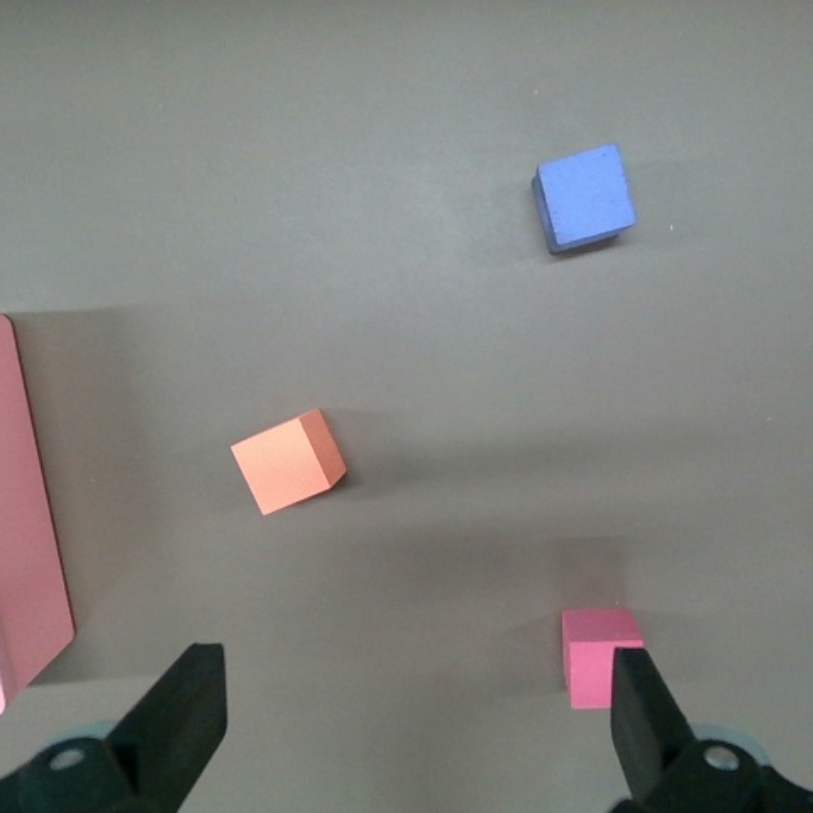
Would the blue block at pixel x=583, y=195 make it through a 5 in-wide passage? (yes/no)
Yes.
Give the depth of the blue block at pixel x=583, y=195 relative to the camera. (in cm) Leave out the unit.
46.9
